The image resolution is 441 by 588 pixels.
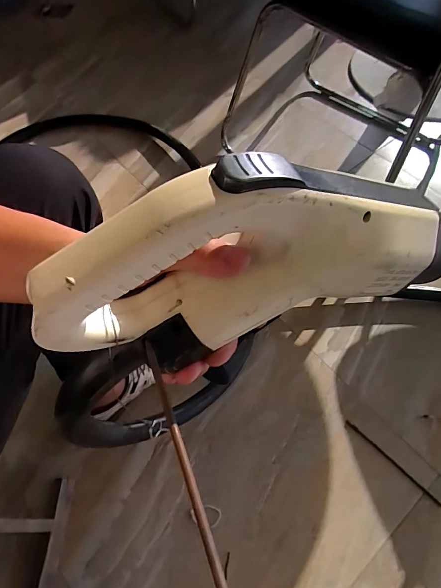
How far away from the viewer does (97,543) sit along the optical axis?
623 mm

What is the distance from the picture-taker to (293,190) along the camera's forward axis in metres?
0.17

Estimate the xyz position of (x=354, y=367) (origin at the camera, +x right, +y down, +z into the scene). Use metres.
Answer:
(0.285, 0.156, 0.793)

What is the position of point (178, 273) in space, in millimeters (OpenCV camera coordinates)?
(-26, -13, 218)

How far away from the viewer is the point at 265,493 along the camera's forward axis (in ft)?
2.22

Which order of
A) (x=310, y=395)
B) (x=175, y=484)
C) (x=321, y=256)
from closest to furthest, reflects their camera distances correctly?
(x=321, y=256)
(x=175, y=484)
(x=310, y=395)

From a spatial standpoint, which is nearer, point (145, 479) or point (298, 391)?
point (145, 479)

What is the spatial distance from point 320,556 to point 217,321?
0.63m

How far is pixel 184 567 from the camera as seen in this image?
2.025 ft

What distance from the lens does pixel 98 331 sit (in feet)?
0.64

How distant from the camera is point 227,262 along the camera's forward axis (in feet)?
0.64

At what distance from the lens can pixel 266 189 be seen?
0.16 m

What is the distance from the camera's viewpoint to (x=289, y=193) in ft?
0.54

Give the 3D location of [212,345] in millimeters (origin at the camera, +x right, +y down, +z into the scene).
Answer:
(-5, 31, 225)

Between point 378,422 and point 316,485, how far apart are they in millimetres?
179

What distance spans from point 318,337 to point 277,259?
2.177 ft

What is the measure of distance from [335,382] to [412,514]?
25.2 cm

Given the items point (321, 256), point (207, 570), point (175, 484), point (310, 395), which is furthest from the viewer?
point (310, 395)

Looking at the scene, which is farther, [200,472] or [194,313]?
[200,472]

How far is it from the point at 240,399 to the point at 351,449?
0.23 m

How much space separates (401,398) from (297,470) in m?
0.27

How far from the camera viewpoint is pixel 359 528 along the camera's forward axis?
2.158ft
